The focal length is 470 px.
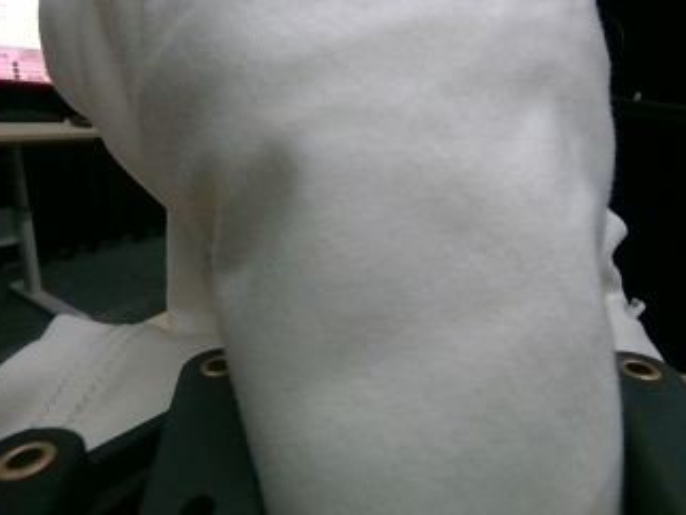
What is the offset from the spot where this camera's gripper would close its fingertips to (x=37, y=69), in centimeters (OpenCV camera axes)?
(-114.1, -70.1, 163.1)

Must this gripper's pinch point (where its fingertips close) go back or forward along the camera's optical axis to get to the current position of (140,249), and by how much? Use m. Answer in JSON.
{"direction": "forward", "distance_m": 2.470}

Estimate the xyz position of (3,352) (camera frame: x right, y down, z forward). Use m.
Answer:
(-1.168, 0.328, 1.627)

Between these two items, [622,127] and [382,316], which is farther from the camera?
[622,127]

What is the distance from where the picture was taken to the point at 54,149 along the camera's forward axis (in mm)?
2171

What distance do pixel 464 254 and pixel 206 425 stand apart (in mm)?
45

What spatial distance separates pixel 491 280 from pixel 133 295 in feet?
7.49

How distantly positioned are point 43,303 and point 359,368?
2207 millimetres

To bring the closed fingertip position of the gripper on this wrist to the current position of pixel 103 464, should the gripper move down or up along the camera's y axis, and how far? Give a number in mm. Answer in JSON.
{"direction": "down", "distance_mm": 24}

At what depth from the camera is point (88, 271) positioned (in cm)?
228.2

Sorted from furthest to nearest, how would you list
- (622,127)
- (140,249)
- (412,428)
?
(140,249) > (622,127) > (412,428)

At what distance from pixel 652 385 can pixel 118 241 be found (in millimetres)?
2822

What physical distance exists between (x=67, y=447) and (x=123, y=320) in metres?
2.06

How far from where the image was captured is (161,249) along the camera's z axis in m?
2.62

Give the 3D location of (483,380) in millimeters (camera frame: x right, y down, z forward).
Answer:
(16, 14, 54)

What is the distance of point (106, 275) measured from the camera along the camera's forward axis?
2.25m

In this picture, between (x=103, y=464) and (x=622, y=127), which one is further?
(x=622, y=127)

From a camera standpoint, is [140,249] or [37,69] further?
[140,249]

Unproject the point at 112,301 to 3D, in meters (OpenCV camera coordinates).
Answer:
(-0.999, 0.191, 2.048)

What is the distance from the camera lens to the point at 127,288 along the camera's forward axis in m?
2.17

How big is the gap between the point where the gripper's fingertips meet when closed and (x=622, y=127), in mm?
1230

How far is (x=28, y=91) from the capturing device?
1.82 meters

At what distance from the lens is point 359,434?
0.177 feet

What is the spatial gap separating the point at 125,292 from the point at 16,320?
422 millimetres

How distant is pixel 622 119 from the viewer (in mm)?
1094

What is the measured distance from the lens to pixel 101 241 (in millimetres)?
2508

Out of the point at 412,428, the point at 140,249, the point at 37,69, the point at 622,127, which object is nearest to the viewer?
the point at 412,428
